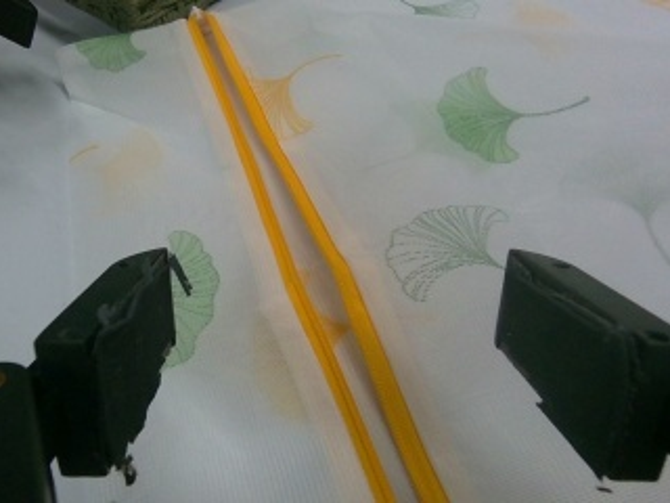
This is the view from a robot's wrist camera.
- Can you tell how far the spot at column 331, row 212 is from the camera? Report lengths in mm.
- 181 mm
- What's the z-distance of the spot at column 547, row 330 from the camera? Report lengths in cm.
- 8.2 cm
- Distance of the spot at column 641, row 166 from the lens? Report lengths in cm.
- 18.8 cm
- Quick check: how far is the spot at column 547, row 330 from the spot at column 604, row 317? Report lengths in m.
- 0.011 m
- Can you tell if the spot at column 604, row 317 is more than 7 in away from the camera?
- no
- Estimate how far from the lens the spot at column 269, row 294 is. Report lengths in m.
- 0.160 m
